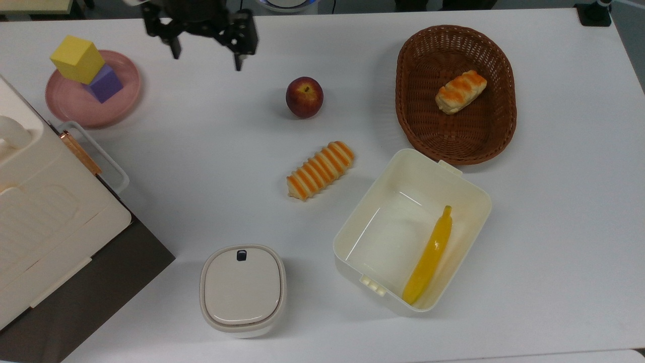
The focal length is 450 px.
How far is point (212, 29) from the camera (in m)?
0.582
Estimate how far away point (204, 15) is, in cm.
54.1
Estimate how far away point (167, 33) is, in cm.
60.8
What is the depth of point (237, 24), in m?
0.584
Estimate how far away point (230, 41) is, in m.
0.605
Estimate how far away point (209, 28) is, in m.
0.579
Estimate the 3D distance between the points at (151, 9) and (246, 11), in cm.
12.2
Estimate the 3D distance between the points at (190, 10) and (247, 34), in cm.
8.1
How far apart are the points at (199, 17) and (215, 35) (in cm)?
5.0
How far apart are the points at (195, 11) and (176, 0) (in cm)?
2.4
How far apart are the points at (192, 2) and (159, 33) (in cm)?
12.6
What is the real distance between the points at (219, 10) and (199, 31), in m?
0.057
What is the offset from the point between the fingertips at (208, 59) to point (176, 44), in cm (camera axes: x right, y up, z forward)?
-4.1, 1.7, -1.7
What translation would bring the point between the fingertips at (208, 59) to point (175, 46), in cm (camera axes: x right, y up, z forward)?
-4.1, 1.4, -2.2
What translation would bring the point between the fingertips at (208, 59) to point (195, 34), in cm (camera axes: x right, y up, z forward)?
-0.1, 1.7, -6.3
